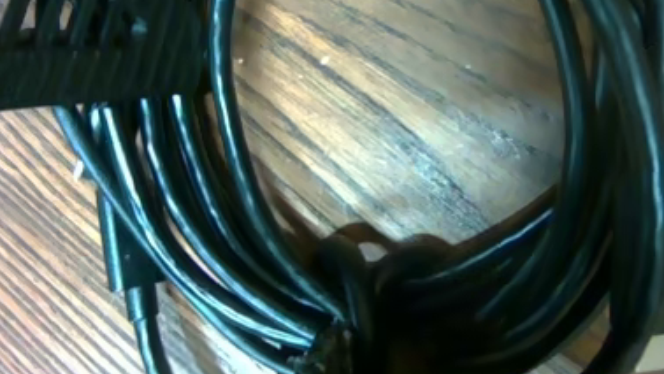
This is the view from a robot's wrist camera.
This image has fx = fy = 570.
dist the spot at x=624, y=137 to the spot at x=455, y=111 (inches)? ~1.5 inches
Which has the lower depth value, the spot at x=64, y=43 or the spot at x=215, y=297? the spot at x=64, y=43
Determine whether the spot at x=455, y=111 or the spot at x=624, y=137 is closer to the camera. the spot at x=624, y=137
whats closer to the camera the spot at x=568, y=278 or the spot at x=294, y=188 the spot at x=568, y=278
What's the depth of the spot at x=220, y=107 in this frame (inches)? ~4.4 inches
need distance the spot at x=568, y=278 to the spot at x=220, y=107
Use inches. ~2.8 inches
